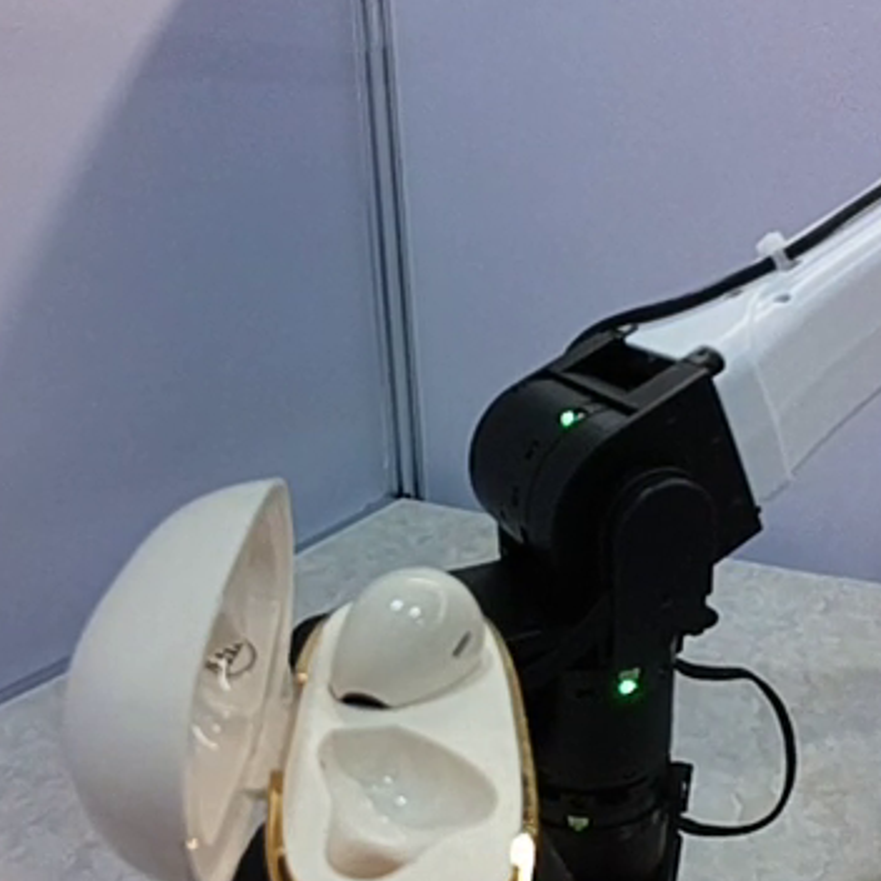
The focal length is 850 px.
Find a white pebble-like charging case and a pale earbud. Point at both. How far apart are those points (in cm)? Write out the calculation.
White pebble-like charging case: at (394, 809), depth ≈ 6.8 cm
Pale earbud: at (411, 639), depth ≈ 8.1 cm
Offset across the image ≈ 1.2 cm
Depth offset = 8.1 − 6.8 = 1.3 cm
Distance = √(offset across the image² + depth offset²) = √(1.2² + 1.3²) = 1.8 cm
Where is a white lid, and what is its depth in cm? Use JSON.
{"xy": [178, 707], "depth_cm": 6.8}
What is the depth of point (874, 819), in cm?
40.2
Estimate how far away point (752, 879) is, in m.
0.38
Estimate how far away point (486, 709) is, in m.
0.08
